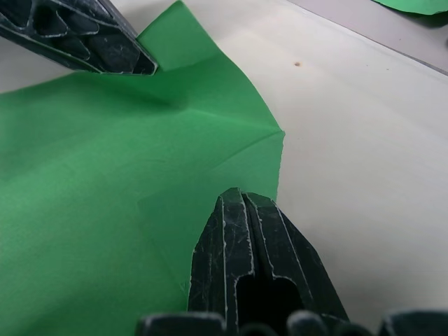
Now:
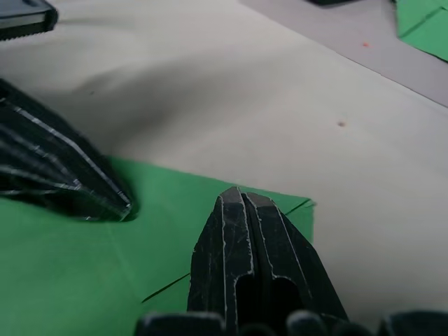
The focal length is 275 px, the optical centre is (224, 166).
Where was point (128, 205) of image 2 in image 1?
moved
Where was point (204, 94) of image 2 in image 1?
hidden
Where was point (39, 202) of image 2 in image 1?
moved
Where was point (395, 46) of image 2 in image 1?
out of view
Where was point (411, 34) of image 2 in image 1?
out of view
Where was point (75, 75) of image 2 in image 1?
hidden
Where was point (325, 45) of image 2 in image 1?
out of view
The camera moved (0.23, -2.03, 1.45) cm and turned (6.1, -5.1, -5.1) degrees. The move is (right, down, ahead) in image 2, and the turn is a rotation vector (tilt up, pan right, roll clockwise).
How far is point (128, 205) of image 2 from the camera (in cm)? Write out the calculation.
Match in image 1: it moved, so can't triangulate
Depth by eye ~ 9.9 cm
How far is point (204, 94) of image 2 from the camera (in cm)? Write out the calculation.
Match in image 1: hidden, so can't triangulate
Depth by eye ~ 15.0 cm
